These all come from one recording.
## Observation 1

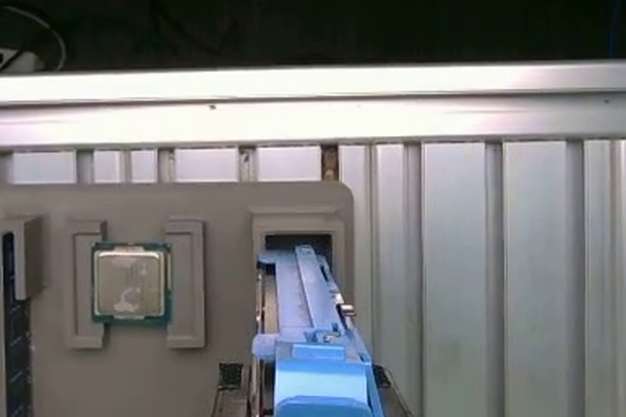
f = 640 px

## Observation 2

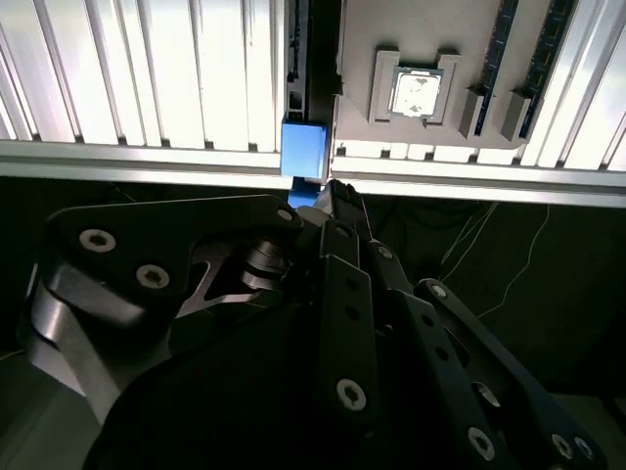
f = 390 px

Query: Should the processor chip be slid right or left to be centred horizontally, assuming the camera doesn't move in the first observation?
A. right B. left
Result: A
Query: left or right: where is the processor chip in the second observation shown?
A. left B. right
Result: B
